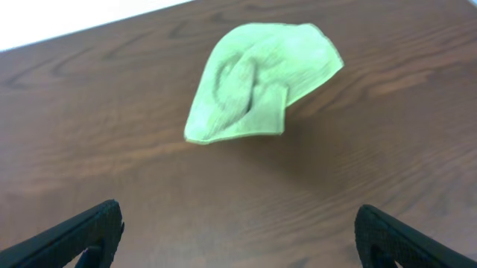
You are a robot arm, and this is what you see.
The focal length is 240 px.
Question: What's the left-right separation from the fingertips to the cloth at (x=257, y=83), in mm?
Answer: It comes to 31mm to the right.

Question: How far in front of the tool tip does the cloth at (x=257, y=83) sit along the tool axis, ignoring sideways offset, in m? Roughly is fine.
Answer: Estimated 0.30m.

